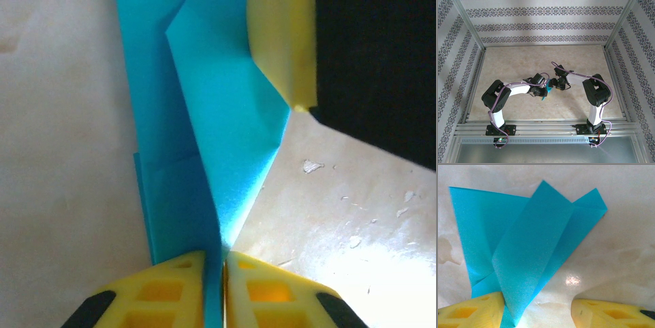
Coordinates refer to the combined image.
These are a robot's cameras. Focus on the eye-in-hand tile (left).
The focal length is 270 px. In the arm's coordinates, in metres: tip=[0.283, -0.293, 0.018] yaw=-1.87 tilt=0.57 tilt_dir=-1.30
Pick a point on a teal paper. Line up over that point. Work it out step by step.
Teal paper: at (218, 123)
Going straight down, the gripper lands at: (215, 264)
Gap right in the picture ≈ -0.002 m
Gap up in the picture ≈ 0.048 m
Picture right, in the arm's axes = (cos(yaw), sin(yaw)) = (cos(-1.87), sin(-1.87)) = (-0.295, -0.956)
Picture up, in the arm's axes = (-sin(yaw), cos(yaw)) = (0.956, -0.295)
Move = gap right × picture right + gap up × picture up = -0.002 × (-0.295, -0.956) + 0.048 × (0.956, -0.295) = (0.046, -0.012) m
Goal = tip + move = (0.283, -0.293) + (0.046, -0.012) = (0.329, -0.305) m
Distance to move = √(0.046² + (-0.012)²) = 0.048 m
Lined up before moving (within 0.02 m)? 0.048 ≥ 0.02, so no
